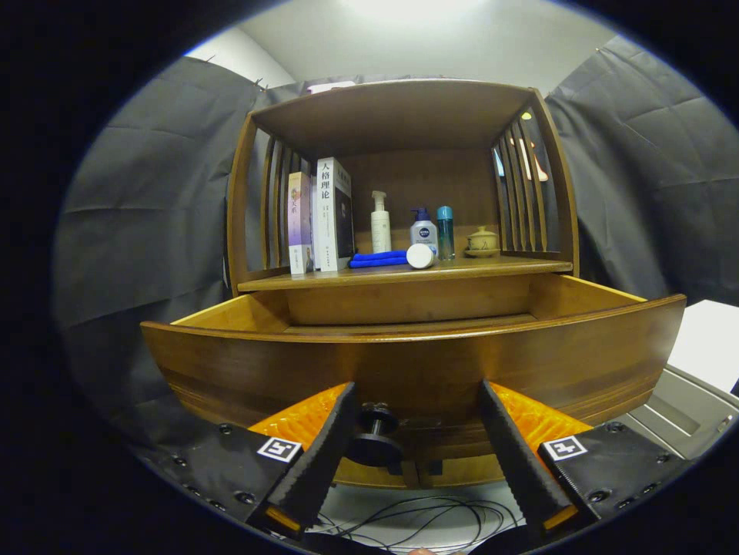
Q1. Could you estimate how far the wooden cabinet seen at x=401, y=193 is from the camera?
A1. Around 0.663 metres

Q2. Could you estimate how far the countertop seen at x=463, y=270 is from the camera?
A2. Around 0.316 metres

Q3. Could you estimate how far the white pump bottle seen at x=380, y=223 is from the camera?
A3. Around 0.574 metres

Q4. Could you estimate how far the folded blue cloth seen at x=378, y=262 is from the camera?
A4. Around 0.520 metres

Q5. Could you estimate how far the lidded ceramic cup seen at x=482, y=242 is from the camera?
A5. Around 0.542 metres

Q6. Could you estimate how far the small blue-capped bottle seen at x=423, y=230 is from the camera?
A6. Around 0.551 metres

